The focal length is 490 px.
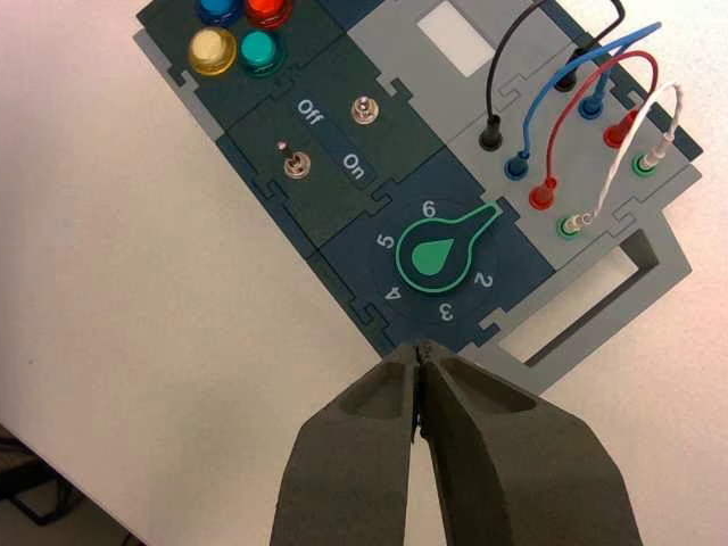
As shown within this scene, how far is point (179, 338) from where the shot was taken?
1.300 ft

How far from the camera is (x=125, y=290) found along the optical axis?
0.41 metres

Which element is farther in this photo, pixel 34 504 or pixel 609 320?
pixel 34 504

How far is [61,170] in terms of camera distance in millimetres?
430

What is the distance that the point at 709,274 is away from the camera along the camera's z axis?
0.34 metres

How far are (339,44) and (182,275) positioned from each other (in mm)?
219

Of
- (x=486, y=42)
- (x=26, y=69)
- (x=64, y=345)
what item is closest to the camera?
(x=486, y=42)

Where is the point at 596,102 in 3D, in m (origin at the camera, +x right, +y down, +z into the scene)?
(0.134, -0.098, 0.272)

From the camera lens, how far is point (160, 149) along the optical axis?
0.42 metres

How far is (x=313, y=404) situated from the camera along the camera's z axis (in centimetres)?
37.3

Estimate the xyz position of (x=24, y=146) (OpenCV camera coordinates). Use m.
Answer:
(-0.300, -0.112, 0.439)

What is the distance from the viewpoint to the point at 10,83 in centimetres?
44.8

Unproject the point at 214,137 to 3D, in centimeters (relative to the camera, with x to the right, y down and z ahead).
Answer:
(-9.6, -8.8, 31.6)

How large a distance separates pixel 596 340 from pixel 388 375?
0.660 ft

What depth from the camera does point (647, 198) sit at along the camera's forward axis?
0.27 m

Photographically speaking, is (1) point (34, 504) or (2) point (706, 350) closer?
(2) point (706, 350)

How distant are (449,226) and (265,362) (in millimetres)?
196

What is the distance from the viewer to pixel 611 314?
264 mm

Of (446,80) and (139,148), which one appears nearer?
(446,80)

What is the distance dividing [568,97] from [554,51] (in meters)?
0.03

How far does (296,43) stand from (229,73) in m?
0.05

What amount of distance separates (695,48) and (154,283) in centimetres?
46.5

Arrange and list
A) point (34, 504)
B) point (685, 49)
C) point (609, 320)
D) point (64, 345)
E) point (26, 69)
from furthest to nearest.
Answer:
point (34, 504)
point (26, 69)
point (64, 345)
point (685, 49)
point (609, 320)
